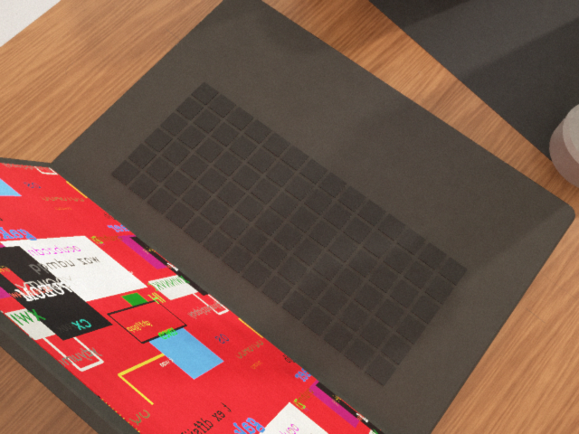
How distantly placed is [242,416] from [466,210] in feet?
0.874

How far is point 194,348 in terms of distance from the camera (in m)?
0.399

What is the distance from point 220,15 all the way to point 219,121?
10.7 cm

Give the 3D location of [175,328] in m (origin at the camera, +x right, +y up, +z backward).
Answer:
(-0.068, -0.067, -0.407)

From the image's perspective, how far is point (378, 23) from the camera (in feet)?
2.033

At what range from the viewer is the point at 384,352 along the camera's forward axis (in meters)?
0.492

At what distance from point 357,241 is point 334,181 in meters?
0.054

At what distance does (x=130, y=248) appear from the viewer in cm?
48.0

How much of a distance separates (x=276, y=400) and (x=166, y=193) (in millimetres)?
200

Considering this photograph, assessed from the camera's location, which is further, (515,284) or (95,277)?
(515,284)

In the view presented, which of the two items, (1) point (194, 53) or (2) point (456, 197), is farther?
(1) point (194, 53)

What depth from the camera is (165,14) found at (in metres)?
0.613

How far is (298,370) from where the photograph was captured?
18.49 inches

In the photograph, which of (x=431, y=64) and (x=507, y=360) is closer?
(x=507, y=360)

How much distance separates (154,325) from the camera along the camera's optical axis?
0.394 metres

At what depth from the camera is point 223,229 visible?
52.3cm

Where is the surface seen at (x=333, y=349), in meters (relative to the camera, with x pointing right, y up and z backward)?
(0.032, -0.095, -0.492)
